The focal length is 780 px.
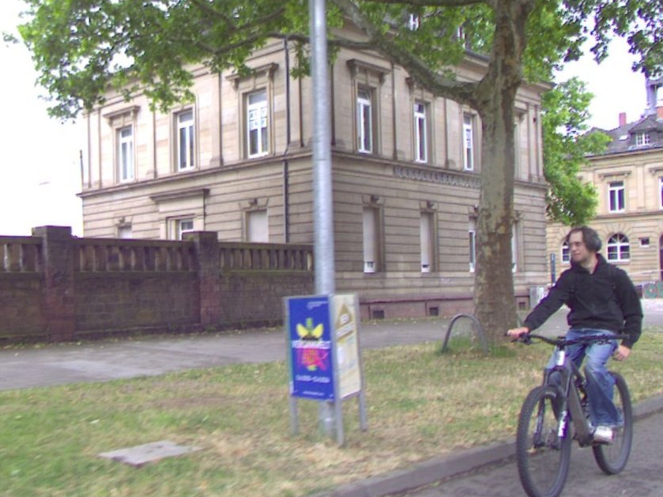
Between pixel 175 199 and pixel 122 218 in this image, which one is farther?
pixel 122 218

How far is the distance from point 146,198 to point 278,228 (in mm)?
6864

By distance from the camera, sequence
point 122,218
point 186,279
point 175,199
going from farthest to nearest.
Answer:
point 122,218 → point 175,199 → point 186,279

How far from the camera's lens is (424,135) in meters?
30.5

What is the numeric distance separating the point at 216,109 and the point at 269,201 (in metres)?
4.14

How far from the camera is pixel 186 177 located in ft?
93.1

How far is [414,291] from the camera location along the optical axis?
28.6m

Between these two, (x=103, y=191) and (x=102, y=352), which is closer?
(x=102, y=352)

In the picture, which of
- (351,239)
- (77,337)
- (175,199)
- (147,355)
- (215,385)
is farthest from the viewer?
(175,199)

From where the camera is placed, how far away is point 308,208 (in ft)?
82.3

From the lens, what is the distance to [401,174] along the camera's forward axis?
2815 cm

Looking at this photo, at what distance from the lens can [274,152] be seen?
2608 cm

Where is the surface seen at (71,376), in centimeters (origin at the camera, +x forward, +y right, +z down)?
(1132, -388, 186)

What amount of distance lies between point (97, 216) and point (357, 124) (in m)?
12.0

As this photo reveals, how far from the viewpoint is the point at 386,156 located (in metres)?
27.2

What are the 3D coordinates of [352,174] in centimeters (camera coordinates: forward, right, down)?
(2606, 58, -229)

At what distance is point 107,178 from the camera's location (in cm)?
3168

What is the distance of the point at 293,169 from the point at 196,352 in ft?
37.0

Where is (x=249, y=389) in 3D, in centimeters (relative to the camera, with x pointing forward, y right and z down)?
(972, -101, 169)

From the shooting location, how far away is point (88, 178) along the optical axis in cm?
3238

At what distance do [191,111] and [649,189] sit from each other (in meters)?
42.8

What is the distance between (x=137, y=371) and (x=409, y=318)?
1632cm

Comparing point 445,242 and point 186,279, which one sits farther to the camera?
point 445,242
